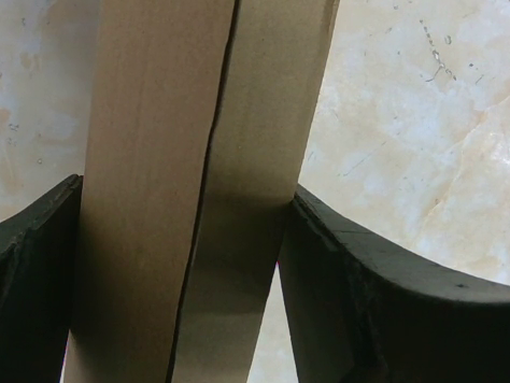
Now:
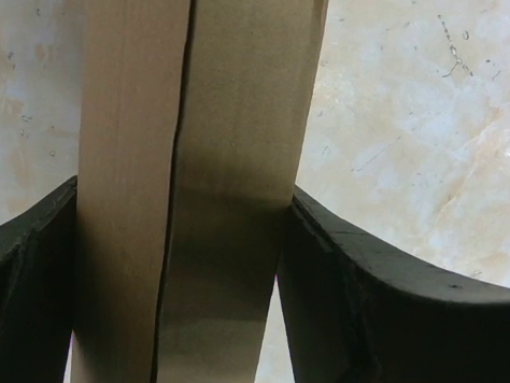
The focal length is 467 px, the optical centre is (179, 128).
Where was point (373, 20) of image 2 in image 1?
[356, 26]
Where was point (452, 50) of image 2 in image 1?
[435, 54]
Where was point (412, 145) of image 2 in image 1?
[398, 150]
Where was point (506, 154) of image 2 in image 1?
[491, 157]
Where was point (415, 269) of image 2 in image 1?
on the gripper
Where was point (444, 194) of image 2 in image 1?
[431, 198]
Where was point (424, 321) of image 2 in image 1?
on the gripper
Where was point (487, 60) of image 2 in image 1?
[470, 64]
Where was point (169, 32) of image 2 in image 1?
moved
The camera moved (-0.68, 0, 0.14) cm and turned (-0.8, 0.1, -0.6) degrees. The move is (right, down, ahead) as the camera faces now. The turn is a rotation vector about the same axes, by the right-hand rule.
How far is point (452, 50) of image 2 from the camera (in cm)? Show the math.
Same point in image 1: (435, 54)
Lens distortion: small
With the camera's turn undone = (435, 54) rotated by (0.8, -0.1, 0.6) degrees = (435, 50)
Shift in x = 435 - 452 = -17 px
Pixels from centre = 435 - 179 = 256 px
Depth = (focal length * move right - pixels from centre * move ahead) / shift = (467 * (-0.68) - 256 * 0.14) / (-17) = (-317.56 - 35.84) / (-17) = -353.4 / (-17) = 20.8 cm
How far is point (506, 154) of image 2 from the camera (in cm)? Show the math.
Same point in image 1: (491, 157)
Lens distortion: small
With the camera's turn undone = (491, 157) rotated by (0.8, -0.1, 0.6) degrees = (489, 154)
Shift in x = 489 - 506 = -17 px
Pixels from centre = 489 - 179 = 310 px
Depth = (focal length * move right - pixels from centre * move ahead) / shift = (467 * (-0.68) - 310 * 0.14) / (-17) = (-317.56 - 43.4) / (-17) = -360.96 / (-17) = 21.2 cm
